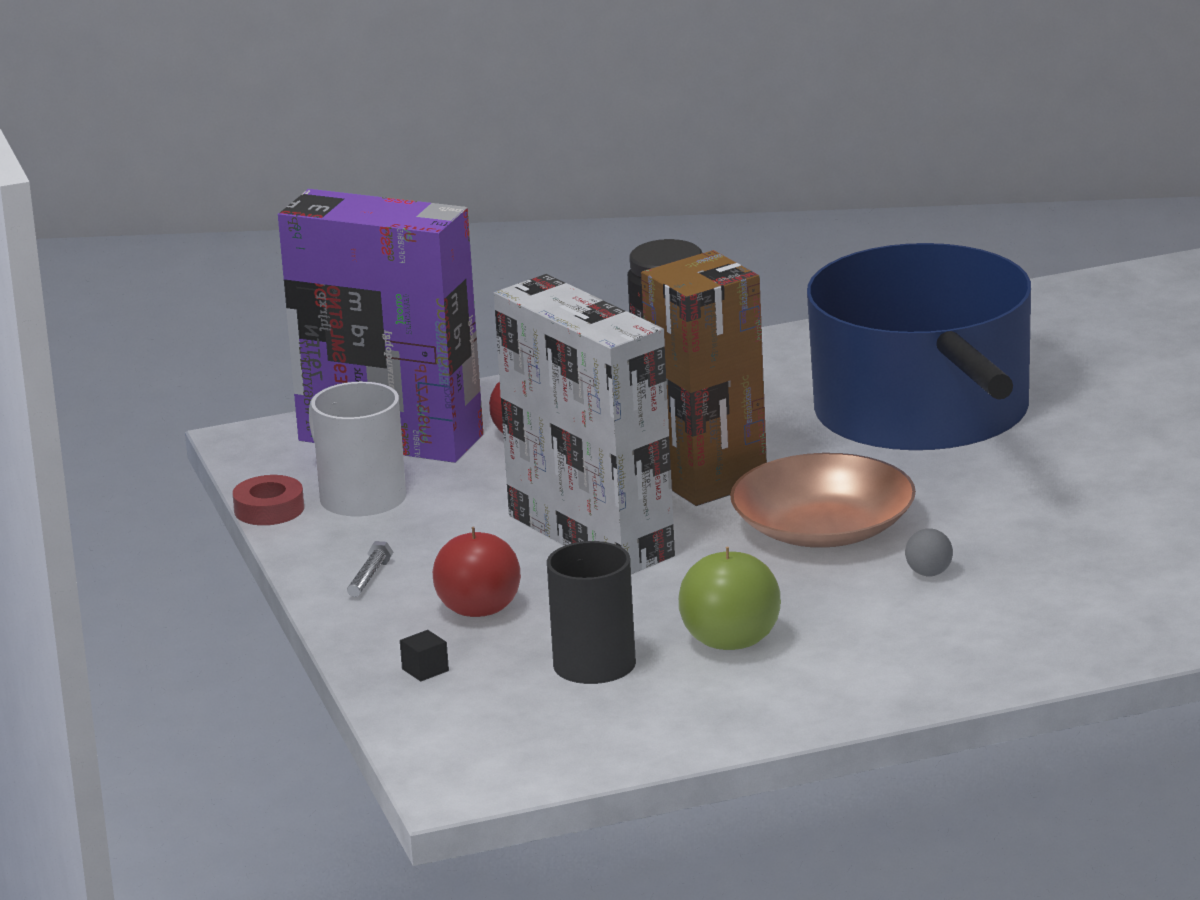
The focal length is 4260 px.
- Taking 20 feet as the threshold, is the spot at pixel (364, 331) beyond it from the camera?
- no
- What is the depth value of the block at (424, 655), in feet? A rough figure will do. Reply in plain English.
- From where the picture was taken, the block at (424, 655) is about 11 feet away.
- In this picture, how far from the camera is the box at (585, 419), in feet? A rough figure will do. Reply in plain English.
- The picture puts the box at (585, 419) at a depth of 12 feet.
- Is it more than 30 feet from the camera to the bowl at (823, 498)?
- no
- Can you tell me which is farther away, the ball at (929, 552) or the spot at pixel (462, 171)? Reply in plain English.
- Measured from the camera, the farther of the ball at (929, 552) and the spot at pixel (462, 171) is the spot at pixel (462, 171).
